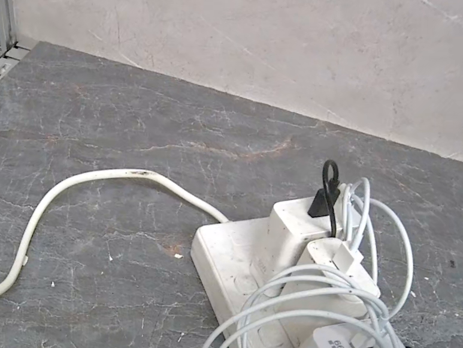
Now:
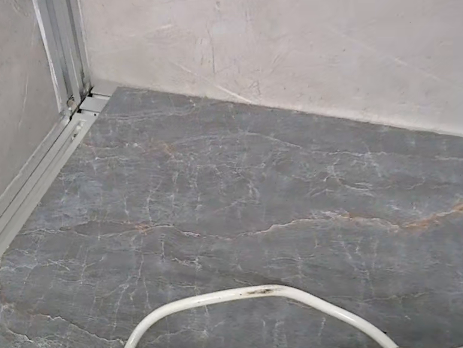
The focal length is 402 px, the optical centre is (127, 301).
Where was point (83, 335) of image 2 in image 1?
[0, 202]
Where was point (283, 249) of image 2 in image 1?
[158, 161]
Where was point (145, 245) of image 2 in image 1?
[55, 149]
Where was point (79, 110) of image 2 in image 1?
[5, 56]
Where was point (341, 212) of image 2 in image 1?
[201, 143]
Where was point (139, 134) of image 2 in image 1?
[55, 76]
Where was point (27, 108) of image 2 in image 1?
out of view
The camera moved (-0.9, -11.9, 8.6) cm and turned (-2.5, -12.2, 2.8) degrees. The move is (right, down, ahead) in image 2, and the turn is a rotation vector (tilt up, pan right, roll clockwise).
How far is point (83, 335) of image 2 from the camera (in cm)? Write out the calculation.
Match in image 1: (0, 202)
Lens distortion: small, but non-square pixels can throw off triangulation
Depth by eye: about 29.1 cm
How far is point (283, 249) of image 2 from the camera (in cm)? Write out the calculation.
Match in image 1: (158, 161)
Lens distortion: small, but non-square pixels can throw off triangulation
Depth by eye: about 30.9 cm
